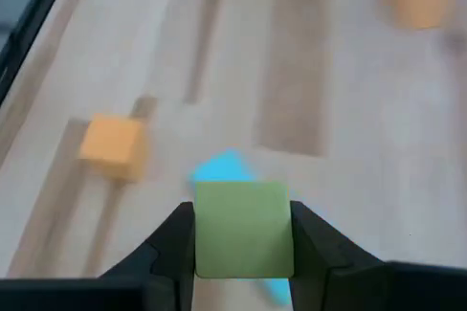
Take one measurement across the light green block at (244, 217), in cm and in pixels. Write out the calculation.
Real span ≈ 2.7 cm
Endpoints: (244, 182), (244, 277)
Span in pixels = 277 - 182 = 95 px
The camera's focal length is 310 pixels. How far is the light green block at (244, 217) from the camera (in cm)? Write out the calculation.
Distance from the camera = focal length * real span / span in pixels = 310 * 2.7 / 95 = 8.8 cm
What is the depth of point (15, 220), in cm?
19.6
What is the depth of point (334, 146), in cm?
20.8
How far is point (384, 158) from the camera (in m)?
0.204
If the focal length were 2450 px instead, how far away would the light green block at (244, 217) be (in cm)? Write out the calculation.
Distance from the camera = focal length * real span / span in pixels = 2450 * 2.7 / 95 = 69.6 cm
